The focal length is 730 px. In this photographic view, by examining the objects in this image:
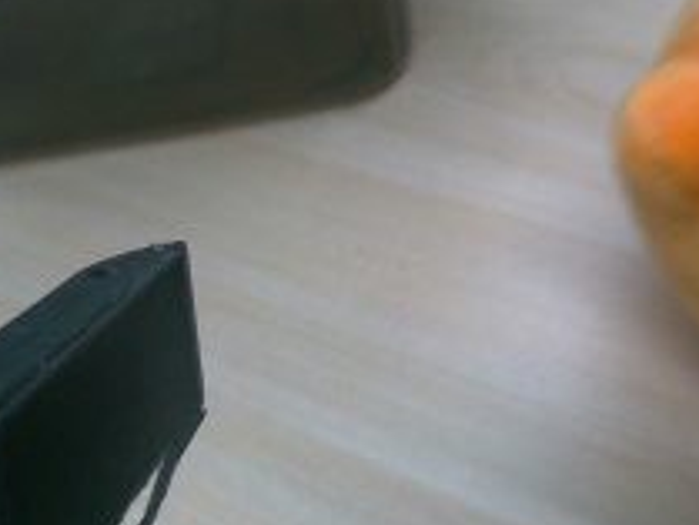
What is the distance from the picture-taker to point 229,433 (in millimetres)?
194

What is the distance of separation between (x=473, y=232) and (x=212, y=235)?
0.080 meters

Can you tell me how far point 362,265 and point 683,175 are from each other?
0.113 meters

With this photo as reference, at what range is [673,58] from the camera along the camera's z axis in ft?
0.412

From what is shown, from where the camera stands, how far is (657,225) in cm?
12.6

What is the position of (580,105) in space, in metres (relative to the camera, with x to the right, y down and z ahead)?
(0.076, -0.052, 0.230)

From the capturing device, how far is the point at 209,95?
256 mm

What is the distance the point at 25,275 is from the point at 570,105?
0.585ft

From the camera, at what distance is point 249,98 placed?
0.259 metres

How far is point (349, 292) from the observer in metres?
0.209

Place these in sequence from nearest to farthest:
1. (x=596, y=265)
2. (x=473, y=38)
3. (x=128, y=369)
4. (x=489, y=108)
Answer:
1. (x=128, y=369)
2. (x=596, y=265)
3. (x=489, y=108)
4. (x=473, y=38)

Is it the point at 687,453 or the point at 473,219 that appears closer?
the point at 687,453

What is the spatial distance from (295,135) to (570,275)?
0.107 metres

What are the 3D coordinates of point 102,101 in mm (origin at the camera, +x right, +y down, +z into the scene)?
(-80, -54, 256)

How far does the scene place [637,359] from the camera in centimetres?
17.7

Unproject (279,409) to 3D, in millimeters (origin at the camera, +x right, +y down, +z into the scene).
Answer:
(-17, 37, 194)

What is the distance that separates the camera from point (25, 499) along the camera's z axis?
6.4cm

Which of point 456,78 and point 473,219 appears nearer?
point 473,219

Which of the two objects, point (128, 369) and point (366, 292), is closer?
point (128, 369)

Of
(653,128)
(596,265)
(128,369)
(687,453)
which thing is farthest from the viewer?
(596,265)

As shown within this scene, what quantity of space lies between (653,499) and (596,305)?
0.052 meters

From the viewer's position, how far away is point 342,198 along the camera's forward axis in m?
0.229

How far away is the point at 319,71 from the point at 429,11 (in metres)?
0.055
